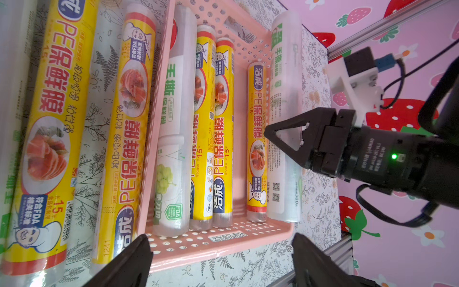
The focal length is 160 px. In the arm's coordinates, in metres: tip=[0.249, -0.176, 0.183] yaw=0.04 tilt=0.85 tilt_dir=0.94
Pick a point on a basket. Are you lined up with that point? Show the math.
Basket: pixel (188, 248)
Going straight down, the gripper lands at: (164, 206)
Gap right in the image ≈ 0.022 m
Gap up in the image ≈ -0.042 m
Image right, in the arm's axes = (cos(yaw), sin(yaw)) = (cos(0.04), sin(0.04)) = (0.999, 0.040)
Image up, in the arm's axes = (-sin(yaw), cos(yaw)) = (-0.040, 0.999)
Move = gap right · image right + gap up · image up = 0.022 · (0.999, 0.040) + (-0.042) · (-0.040, 0.999) = (0.024, -0.041) m
Target = tip + move = (0.249, -0.176) + (0.024, -0.041) = (0.273, -0.217) m
Length of the move = √(0.024² + (-0.041)²) = 0.048 m
Lined up (within 0.02 m)? 0.048 ≥ 0.02, so no
